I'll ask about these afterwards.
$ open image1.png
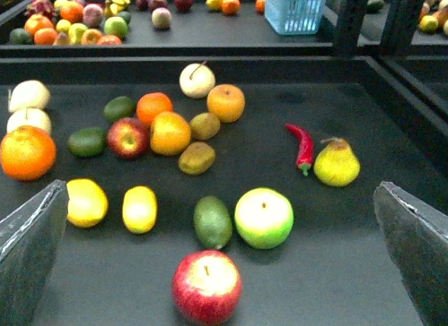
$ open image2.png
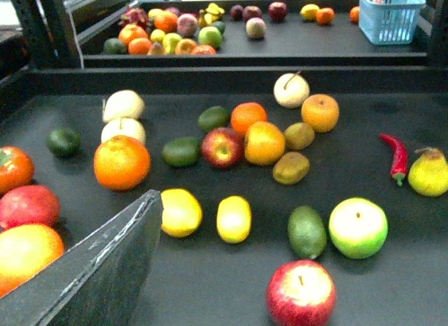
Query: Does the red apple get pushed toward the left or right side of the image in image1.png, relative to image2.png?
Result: Left.
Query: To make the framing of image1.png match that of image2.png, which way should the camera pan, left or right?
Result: Left.
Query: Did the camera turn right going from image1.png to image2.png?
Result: No.
